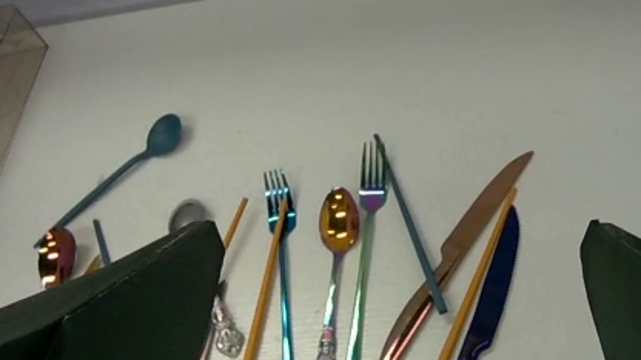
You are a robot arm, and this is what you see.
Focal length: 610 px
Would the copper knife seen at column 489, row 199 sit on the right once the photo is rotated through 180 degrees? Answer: No
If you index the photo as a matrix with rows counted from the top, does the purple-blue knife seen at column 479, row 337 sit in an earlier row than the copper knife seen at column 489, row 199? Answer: No
